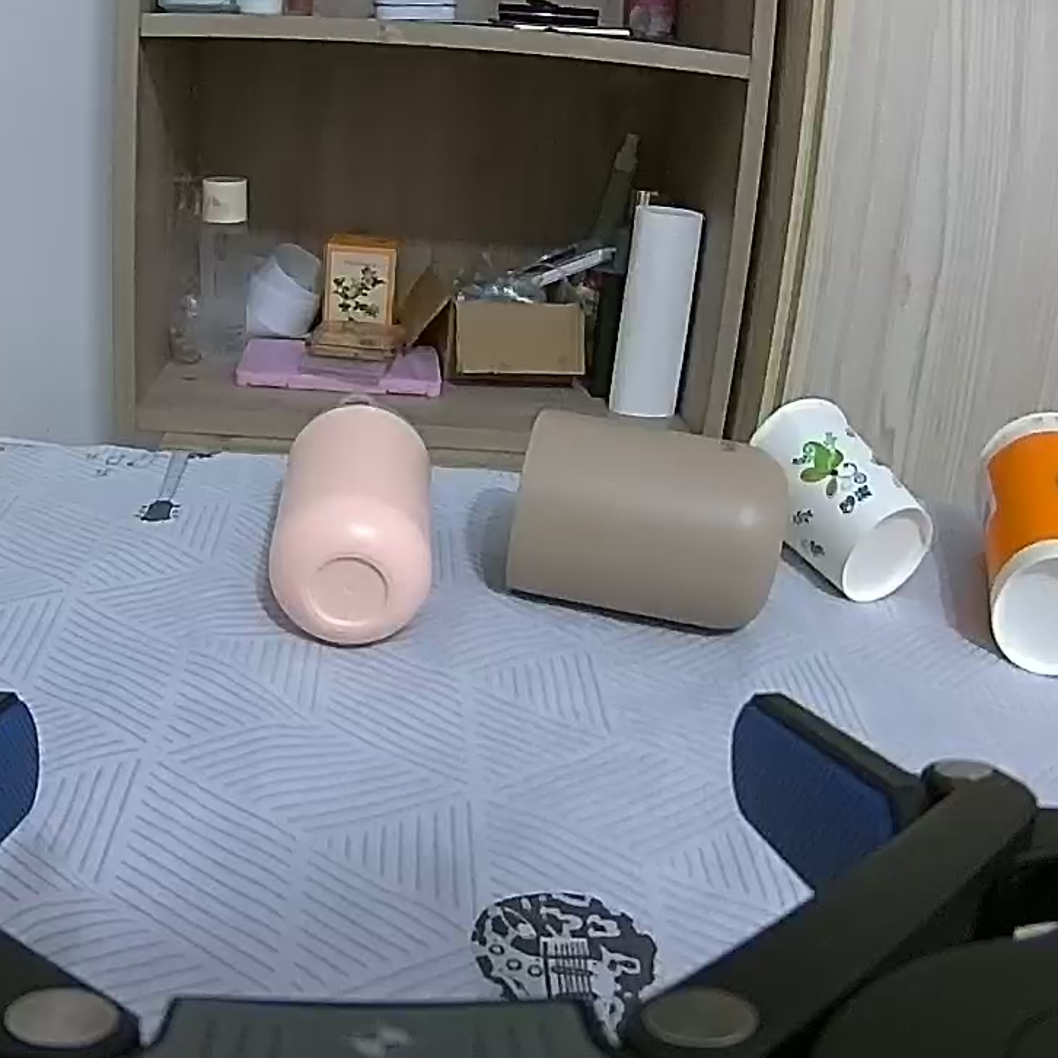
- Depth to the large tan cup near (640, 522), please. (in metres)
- 0.403 metres
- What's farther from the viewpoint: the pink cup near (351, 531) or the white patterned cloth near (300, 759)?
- the pink cup
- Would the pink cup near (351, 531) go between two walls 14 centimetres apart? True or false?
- true
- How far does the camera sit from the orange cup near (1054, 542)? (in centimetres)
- 39.2 centimetres
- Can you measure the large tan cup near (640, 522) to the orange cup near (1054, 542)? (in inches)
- 7.3 inches
